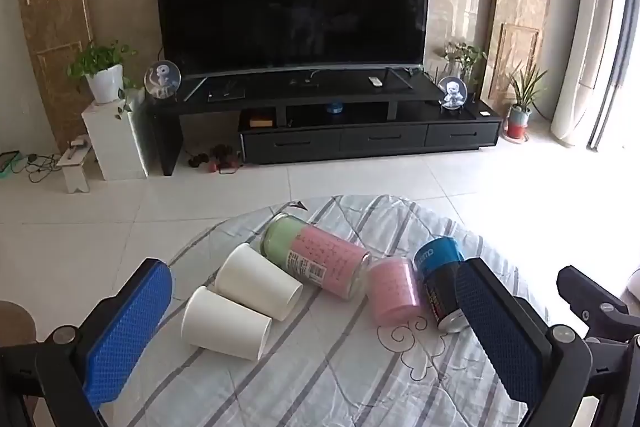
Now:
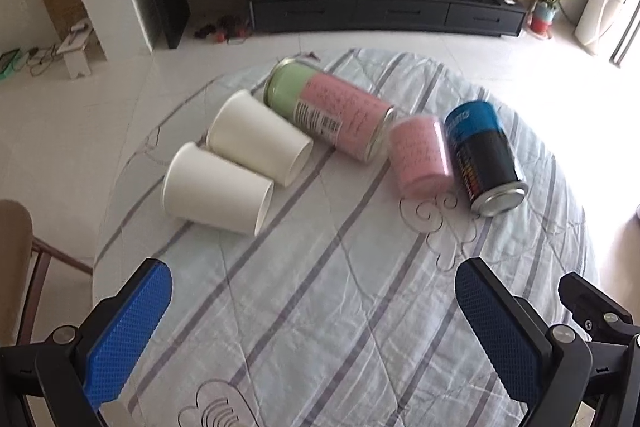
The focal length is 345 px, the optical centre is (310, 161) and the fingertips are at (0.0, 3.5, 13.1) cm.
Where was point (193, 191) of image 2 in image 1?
[206, 326]
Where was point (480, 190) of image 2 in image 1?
[444, 313]
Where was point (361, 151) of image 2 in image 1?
[343, 290]
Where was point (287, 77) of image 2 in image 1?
[280, 231]
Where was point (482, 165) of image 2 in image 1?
[445, 293]
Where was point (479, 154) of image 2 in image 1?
[442, 284]
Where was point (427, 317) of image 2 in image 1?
[404, 417]
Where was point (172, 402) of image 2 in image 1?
out of view
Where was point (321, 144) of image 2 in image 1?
[309, 286]
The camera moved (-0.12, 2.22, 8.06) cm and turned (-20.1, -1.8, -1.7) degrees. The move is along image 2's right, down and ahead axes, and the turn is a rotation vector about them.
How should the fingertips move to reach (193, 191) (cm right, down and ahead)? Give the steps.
Match in image 1: (206, 326)
Lens distortion: too large to triangulate
Estimated depth ≈ 27.7 cm
Right of the camera ≈ -9.8 cm
Down from the camera ≈ 2.5 cm
Offset = (right, down, depth) - fingertips = (-9.8, 2.5, 27.7) - (0.0, 3.5, 13.1) = (-9.8, -1.0, 14.6) cm
Between the fingers? no
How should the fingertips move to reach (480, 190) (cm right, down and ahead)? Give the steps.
Match in image 1: (444, 313)
Lens distortion: noticeable, but triangulation still works here
Corrected for the turn = (444, 313) rotated by (20.1, 1.8, 1.7) degrees = (442, 188)
Disparity in x = 442 - 480 = -38 px
Pixels from centre = 442 - 310 = 132 px
Depth = (focal length · move right - pixels from centre · move ahead) / disparity = (345 · (-0.12) - 132 · 8.06) / (-38) = (-41.4 - 1063.92) / (-38) = -1105.32 / (-38) = 29.1 cm
Right of the camera ≈ 15.7 cm
Down from the camera ≈ 2.6 cm
Offset = (right, down, depth) - fingertips = (15.7, 2.6, 29.1) - (0.0, 3.5, 13.1) = (15.7, -0.9, 16.0) cm
Between the fingers? no
